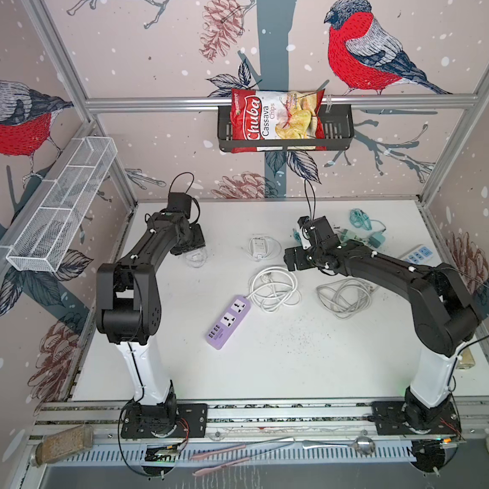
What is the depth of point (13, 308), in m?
0.696
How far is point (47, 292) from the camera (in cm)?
81.0
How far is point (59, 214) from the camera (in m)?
0.779
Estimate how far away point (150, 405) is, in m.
0.634
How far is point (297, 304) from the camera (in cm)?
94.1
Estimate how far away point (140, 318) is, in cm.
51.2
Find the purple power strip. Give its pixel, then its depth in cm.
(228, 323), 88.0 cm
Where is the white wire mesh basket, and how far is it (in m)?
(47, 236), 0.730 m
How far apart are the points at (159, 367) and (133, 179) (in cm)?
81.7
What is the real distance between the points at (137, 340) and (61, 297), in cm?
47.9
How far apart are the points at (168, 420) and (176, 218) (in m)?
0.450
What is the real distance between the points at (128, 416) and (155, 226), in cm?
47.6
